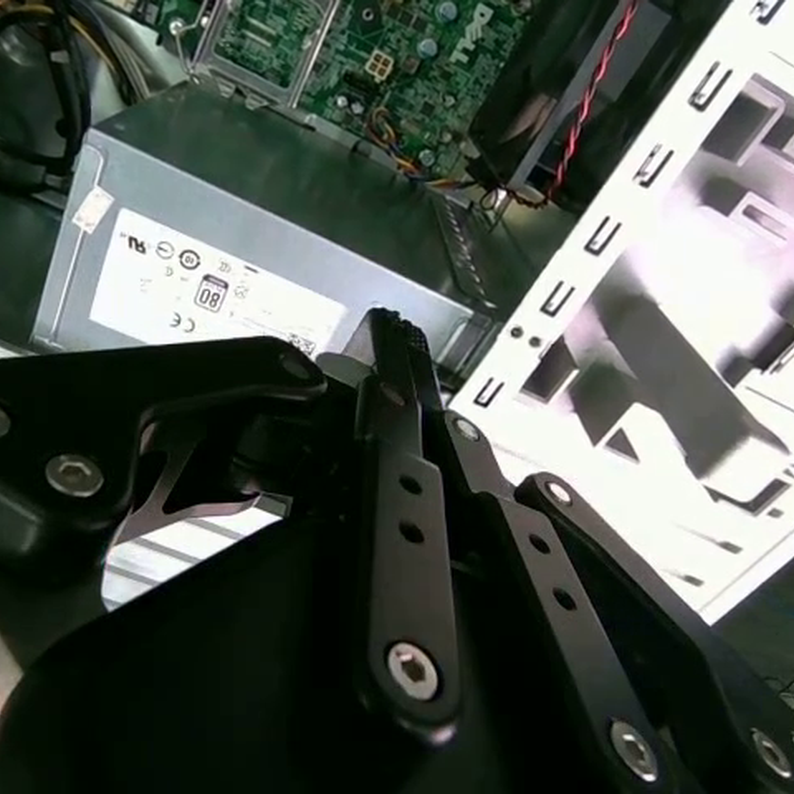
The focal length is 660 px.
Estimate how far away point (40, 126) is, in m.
0.34
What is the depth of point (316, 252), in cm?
20.8
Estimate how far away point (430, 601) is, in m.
0.07
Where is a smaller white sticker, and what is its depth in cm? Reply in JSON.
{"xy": [98, 199], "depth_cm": 20.1}
